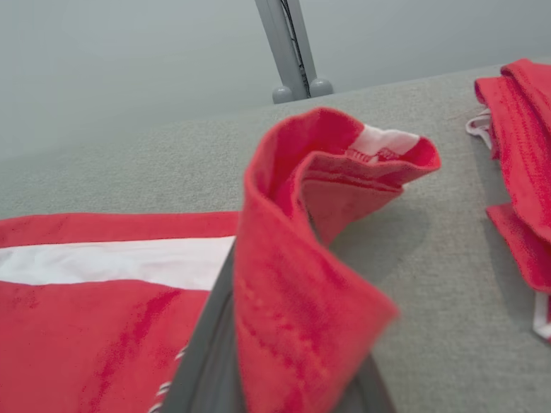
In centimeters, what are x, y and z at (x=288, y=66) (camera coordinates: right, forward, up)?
(2.3, 59.6, 24.6)

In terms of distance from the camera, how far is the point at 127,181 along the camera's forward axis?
30.5cm

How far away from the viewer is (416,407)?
13.0 cm

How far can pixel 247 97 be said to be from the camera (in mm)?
653

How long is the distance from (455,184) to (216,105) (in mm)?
565

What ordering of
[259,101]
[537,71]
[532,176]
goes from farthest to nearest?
[259,101] → [537,71] → [532,176]

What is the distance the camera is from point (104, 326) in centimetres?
16.0

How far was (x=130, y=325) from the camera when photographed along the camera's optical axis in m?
0.158

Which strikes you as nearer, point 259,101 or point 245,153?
point 245,153

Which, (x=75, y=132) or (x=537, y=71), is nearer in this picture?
(x=537, y=71)

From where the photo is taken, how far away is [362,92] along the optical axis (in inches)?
12.52

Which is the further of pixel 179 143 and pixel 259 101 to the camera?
pixel 259 101

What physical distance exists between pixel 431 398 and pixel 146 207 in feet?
0.710

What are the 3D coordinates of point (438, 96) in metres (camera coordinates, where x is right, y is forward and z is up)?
(0.130, 0.269, 0.088)

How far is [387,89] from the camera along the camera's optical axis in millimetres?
311

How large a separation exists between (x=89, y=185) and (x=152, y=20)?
392 mm

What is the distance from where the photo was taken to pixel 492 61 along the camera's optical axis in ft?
1.697

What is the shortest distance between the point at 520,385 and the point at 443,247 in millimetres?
64

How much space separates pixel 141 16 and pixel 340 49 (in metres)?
0.340

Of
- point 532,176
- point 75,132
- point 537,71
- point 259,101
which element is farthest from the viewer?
point 75,132

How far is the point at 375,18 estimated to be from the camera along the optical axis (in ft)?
1.663

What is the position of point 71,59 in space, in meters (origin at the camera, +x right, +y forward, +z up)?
(-0.399, 0.664, 0.290)

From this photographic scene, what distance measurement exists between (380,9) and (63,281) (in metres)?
0.529
